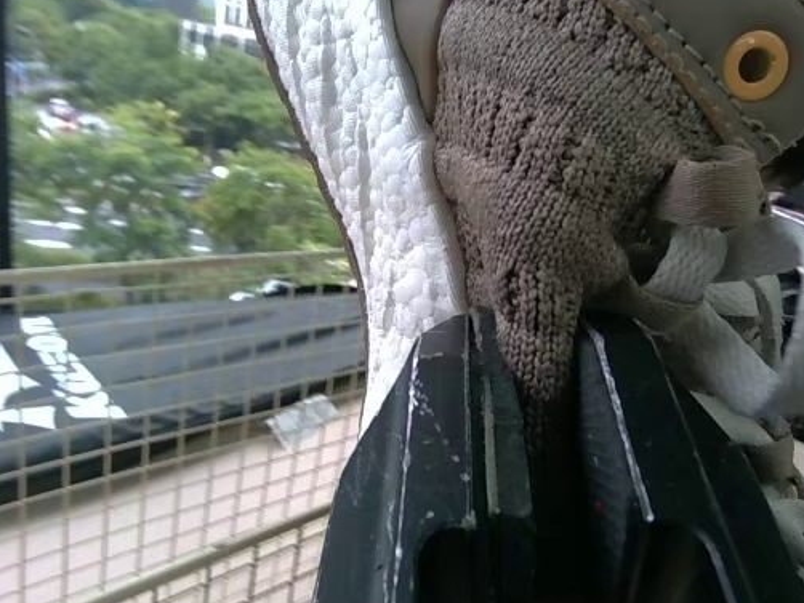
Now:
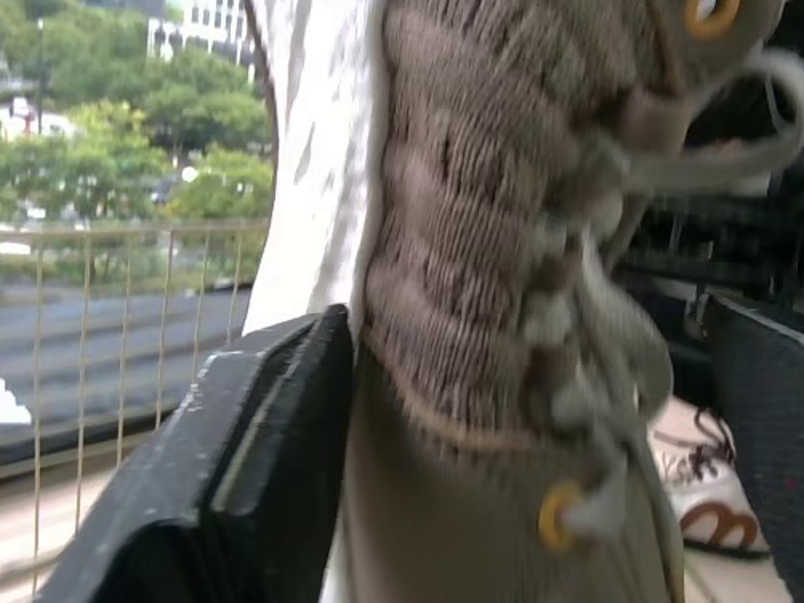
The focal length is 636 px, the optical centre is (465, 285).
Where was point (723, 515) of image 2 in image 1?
hidden
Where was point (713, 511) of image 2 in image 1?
hidden
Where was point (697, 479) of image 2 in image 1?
hidden
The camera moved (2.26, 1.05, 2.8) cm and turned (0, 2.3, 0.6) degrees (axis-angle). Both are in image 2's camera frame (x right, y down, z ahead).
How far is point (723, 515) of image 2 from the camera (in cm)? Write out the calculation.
In image 1: hidden, so can't triangulate
Depth by eye ~ 45.6 cm
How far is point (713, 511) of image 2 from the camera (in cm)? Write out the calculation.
In image 1: hidden, so can't triangulate
Depth by eye ~ 45.4 cm
